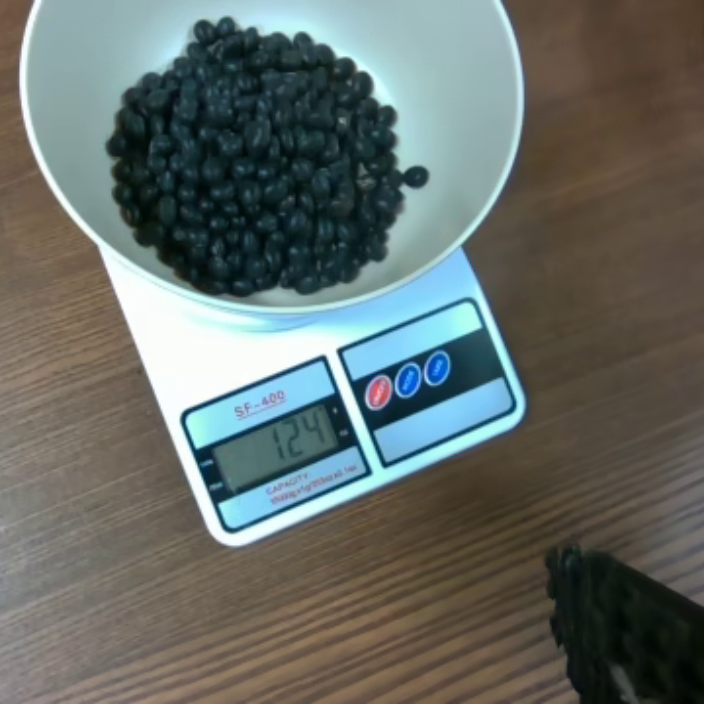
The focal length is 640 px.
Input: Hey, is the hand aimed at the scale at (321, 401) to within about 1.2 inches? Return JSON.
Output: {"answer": false}
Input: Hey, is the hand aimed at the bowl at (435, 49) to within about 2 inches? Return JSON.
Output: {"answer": false}
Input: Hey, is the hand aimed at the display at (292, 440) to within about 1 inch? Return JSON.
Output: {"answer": false}
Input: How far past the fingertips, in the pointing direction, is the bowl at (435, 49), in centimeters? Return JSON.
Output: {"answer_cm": 20.8}
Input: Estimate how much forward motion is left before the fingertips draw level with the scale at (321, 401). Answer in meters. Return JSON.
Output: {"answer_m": 0.166}
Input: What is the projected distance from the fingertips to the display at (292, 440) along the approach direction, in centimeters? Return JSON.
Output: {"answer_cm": 15.7}
